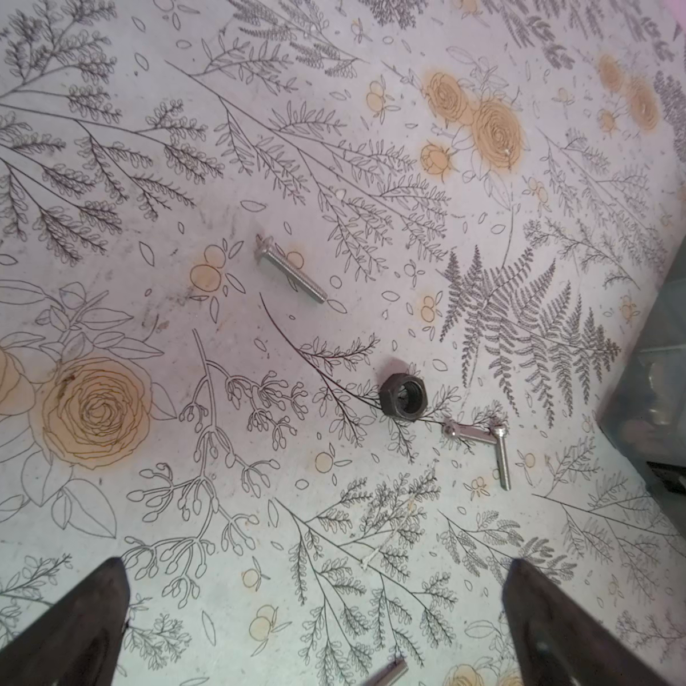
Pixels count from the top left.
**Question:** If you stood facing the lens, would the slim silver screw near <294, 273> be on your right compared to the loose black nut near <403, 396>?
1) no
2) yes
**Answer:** 2) yes

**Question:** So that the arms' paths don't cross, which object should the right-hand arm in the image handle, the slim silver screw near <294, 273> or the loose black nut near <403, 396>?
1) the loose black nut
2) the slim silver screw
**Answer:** 1) the loose black nut

